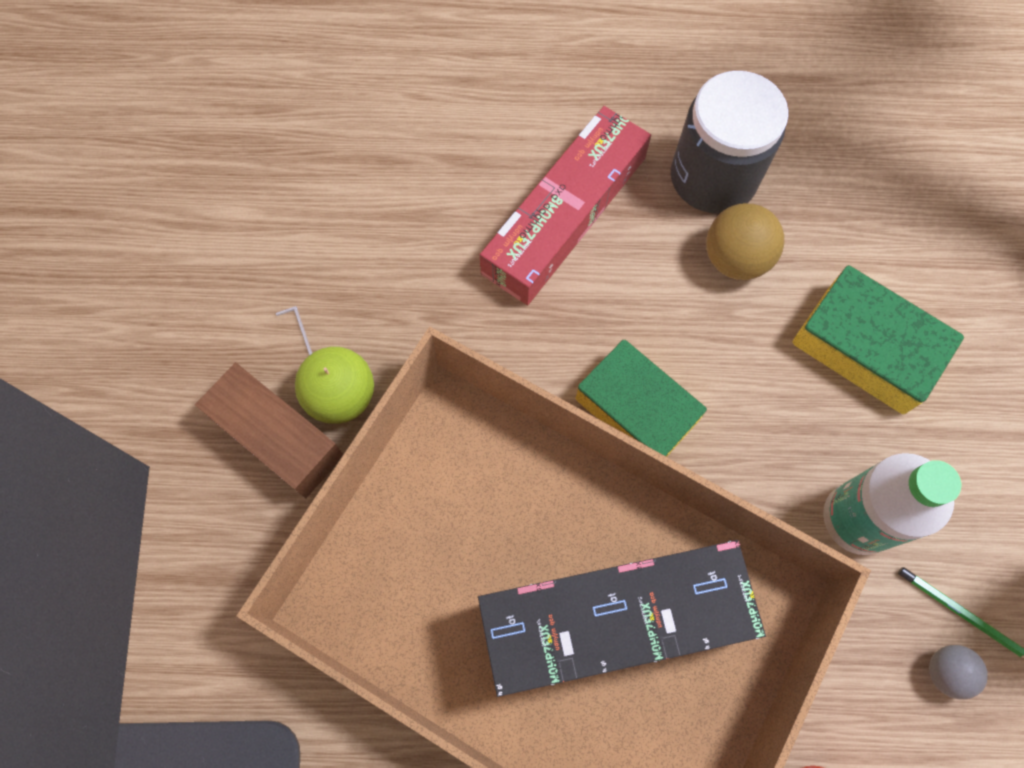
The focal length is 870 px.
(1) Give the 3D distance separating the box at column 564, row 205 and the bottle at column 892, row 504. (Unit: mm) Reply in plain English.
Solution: ~364mm
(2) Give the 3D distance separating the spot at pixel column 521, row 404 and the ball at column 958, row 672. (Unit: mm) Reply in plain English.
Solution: ~388mm
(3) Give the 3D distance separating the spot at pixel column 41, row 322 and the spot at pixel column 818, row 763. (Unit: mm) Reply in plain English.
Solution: ~747mm
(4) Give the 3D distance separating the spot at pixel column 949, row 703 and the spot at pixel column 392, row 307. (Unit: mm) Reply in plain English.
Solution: ~559mm
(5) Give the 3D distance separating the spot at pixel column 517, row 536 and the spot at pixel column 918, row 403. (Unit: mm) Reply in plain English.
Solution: ~350mm
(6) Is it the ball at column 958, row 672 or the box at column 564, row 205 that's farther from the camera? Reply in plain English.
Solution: The more distant is the box.
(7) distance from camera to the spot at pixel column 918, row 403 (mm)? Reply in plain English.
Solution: Roughly 718mm.
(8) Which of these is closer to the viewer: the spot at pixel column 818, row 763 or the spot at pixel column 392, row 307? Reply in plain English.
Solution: The spot at pixel column 818, row 763, it seems.
